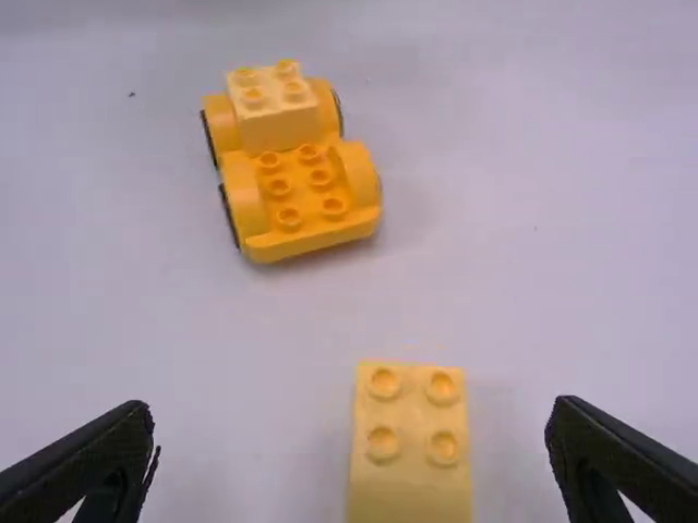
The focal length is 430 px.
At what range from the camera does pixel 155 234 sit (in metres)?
0.179

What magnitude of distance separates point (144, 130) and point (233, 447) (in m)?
0.168

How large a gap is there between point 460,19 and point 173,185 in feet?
0.769

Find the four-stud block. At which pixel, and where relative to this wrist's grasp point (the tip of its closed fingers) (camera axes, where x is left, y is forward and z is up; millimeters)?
(411, 458), offset (-15, 14, -14)

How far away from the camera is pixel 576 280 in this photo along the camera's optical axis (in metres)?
0.173

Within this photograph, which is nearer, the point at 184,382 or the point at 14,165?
the point at 184,382

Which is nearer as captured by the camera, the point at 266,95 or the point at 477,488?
the point at 477,488

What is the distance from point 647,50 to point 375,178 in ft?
0.825

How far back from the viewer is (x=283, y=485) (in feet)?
0.415

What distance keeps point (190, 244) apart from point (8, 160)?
4.27 inches

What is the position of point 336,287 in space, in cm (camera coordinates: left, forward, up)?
(0.5, 16.7, -0.8)

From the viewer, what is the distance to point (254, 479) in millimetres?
127

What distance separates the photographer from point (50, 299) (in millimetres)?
160

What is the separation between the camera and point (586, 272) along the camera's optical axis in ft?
0.575

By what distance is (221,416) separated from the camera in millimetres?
137

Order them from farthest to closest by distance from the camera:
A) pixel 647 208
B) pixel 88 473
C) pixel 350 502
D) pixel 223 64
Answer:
pixel 223 64
pixel 647 208
pixel 350 502
pixel 88 473

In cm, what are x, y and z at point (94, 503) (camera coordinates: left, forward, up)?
(4.9, 8.1, -4.5)

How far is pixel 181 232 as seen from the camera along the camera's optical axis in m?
0.181

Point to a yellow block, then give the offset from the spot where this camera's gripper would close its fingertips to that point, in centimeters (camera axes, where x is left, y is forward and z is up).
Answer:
(272,106), offset (3.2, 7.5, 9.9)

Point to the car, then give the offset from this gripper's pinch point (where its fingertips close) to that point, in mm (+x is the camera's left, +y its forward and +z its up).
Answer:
[311, 202], offset (16, 70, 60)
